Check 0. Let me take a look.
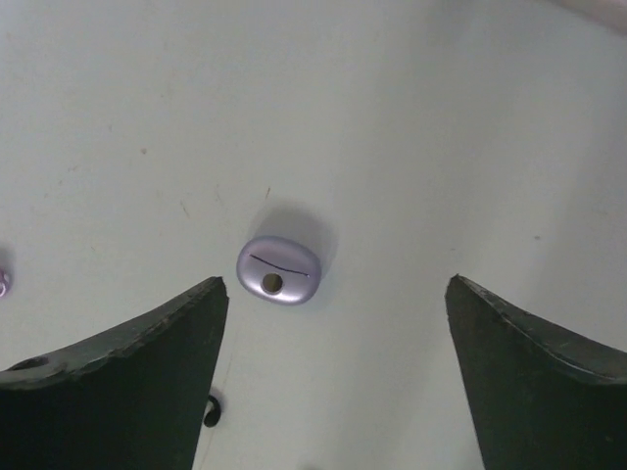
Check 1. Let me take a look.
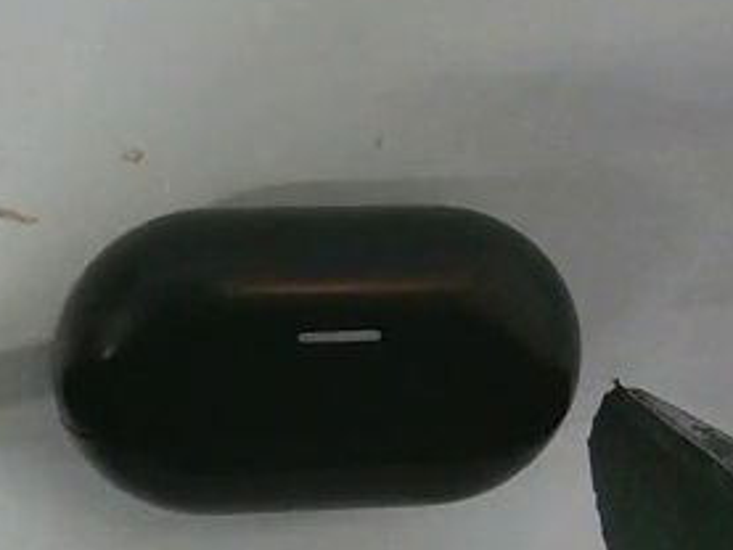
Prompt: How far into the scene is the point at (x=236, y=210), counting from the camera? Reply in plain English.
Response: Its depth is about 14.3 cm.

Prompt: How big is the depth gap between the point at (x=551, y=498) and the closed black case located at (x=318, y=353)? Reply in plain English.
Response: Looks like 3.7 cm.

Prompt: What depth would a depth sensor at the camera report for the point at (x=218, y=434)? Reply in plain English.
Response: About 13.8 cm.

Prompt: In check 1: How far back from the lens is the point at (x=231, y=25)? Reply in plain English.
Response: Approximately 14.5 cm.

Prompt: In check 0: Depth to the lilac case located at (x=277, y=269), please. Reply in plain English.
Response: Roughly 32.3 cm from the viewpoint.

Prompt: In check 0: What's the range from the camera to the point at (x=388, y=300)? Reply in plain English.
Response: Around 33.2 cm.

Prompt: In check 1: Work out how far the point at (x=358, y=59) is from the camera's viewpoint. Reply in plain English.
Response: It's 15.0 cm away.

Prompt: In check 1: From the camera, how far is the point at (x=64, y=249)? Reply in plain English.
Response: I'd say 14.8 cm.

